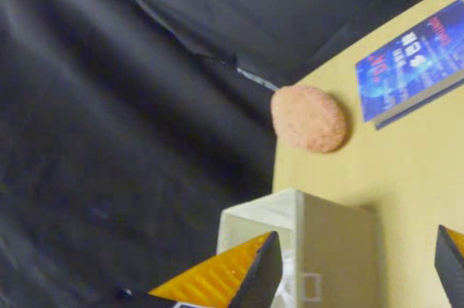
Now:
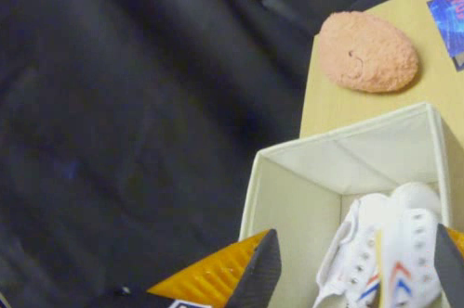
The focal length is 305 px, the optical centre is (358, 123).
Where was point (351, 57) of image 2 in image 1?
[291, 130]
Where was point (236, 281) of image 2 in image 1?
on the gripper
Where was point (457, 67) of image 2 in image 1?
[376, 126]
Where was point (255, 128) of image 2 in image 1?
[247, 176]
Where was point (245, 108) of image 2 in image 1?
[237, 160]
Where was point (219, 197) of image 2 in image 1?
hidden
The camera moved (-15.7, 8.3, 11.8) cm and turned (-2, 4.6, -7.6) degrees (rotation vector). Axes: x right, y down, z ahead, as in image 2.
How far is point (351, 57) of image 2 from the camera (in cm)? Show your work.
Match in image 1: (291, 130)
Lens distortion: too large to triangulate
Estimated depth ≈ 43.0 cm
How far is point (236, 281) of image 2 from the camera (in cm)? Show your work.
Match in image 1: it moves with the camera, so can't triangulate
Estimated depth ≈ 8.9 cm
